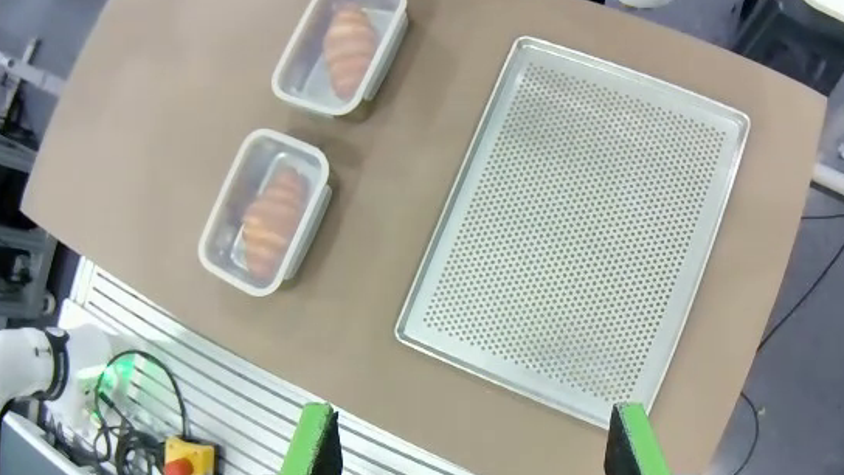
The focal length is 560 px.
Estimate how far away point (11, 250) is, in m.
1.693
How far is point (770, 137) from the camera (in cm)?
61.2
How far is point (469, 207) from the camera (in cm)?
66.5
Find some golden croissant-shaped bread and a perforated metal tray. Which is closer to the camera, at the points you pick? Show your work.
Golden croissant-shaped bread: pixel (351, 38), depth: about 71.5 cm
Perforated metal tray: pixel (557, 278), depth: about 63.9 cm
Depths: 63.9 < 71.5
Closer: perforated metal tray
